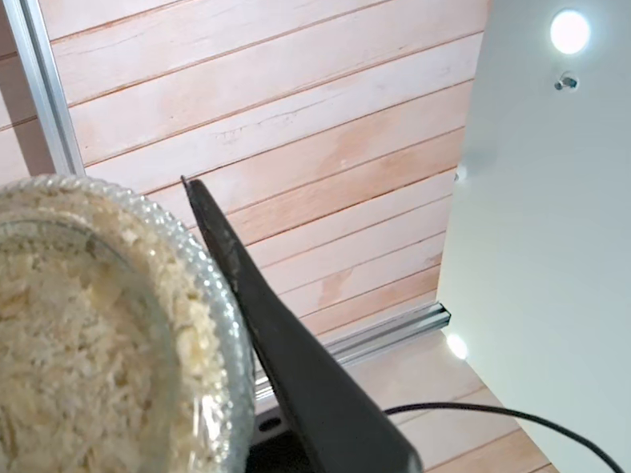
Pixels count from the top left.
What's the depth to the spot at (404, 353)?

roughly 1039mm

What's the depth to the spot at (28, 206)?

roughly 82mm

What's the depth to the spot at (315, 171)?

roughly 759mm

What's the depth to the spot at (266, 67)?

roughly 616mm

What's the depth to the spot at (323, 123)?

roughly 716mm

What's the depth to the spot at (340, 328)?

roughly 998mm

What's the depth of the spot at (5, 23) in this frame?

roughly 420mm

